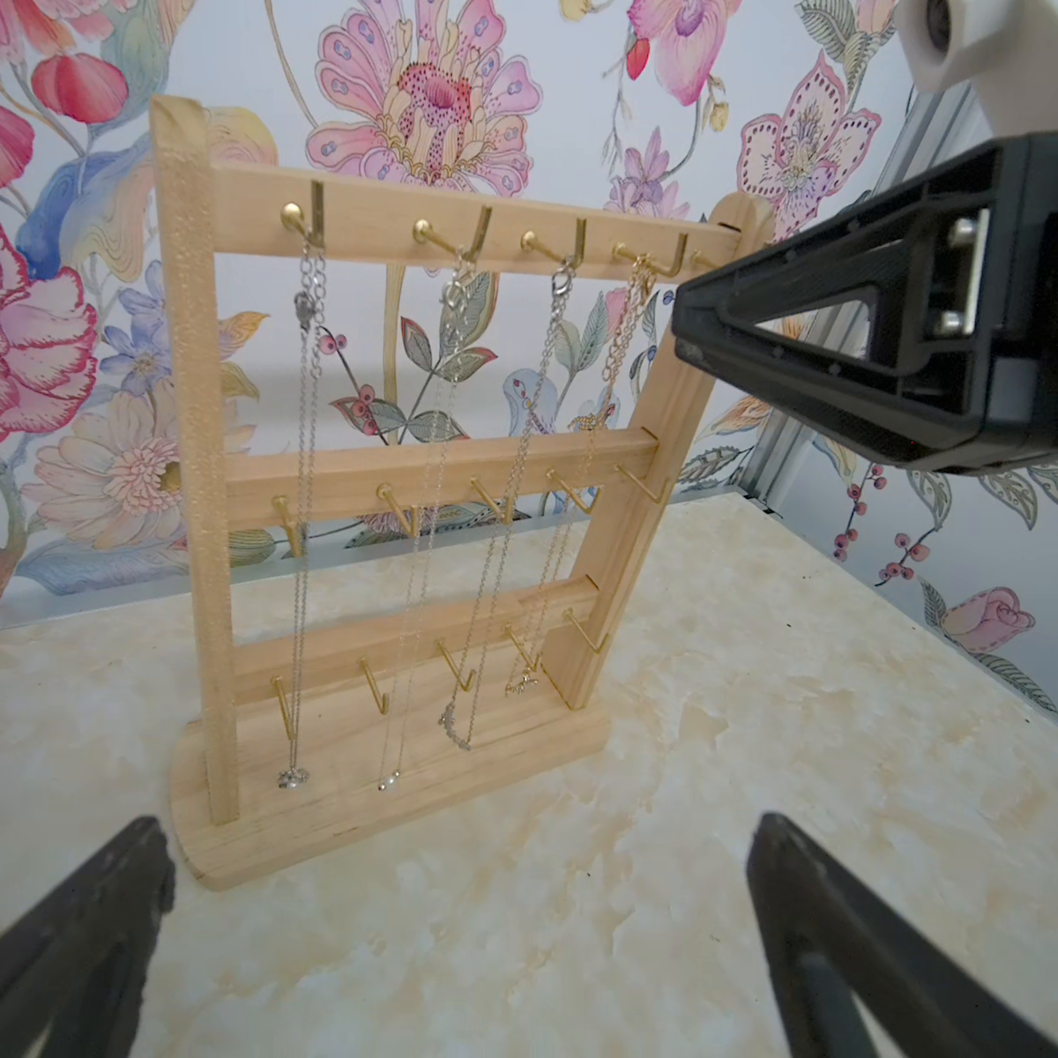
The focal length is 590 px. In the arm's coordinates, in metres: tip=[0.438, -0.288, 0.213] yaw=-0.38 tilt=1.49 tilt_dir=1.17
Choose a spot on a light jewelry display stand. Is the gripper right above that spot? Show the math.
Light jewelry display stand: pixel (196, 457)
Going straight down, the gripper lands: below the image
Gap right in the image ≈ -0.083 m
Gap up in the image ≈ 0.112 m
Image right, in the arm's axes = (cos(yaw), sin(yaw)) = (cos(-0.38), sin(-0.38)) = (0.929, -0.371)
Image up, in the arm's axes = (-sin(yaw), cos(yaw)) = (0.371, 0.929)
Move = gap right × image right + gap up × image up = -0.083 × (0.929, -0.371) + 0.112 × (0.371, 0.929) = (-0.036, 0.135) m
Goal = tip + move = (0.438, -0.288) + (-0.036, 0.135) = (0.402, -0.153) m
Length of the move = √((-0.036)² + 0.135²) = 0.140 m
Lined up (within 0.02 m)? 0.140 ≥ 0.02, so no
